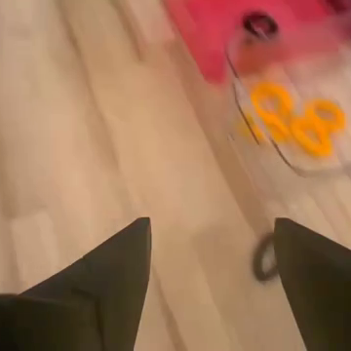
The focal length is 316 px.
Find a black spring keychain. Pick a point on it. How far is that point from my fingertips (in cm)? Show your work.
Where the fingertips would meet: pixel (215, 231), depth: about 10.9 cm
Black spring keychain: pixel (265, 262), depth: about 34.2 cm
Ahead = object depth - fingertip depth = 34.2 - 10.9 = 23.3 cm
Right of the fingertips: about 7.7 cm
Down from the fingertips: about 7.4 cm
Straight-line distance = sqrt(ahead^2 + right^2 + down^2) = sqrt(23.3^2 + 7.7^2 + 7.4^2) = 25.6 cm
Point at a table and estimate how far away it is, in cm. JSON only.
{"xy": [23, 146], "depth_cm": 38.1}
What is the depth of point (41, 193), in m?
0.362
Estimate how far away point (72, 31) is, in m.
0.448
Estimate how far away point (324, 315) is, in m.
0.076
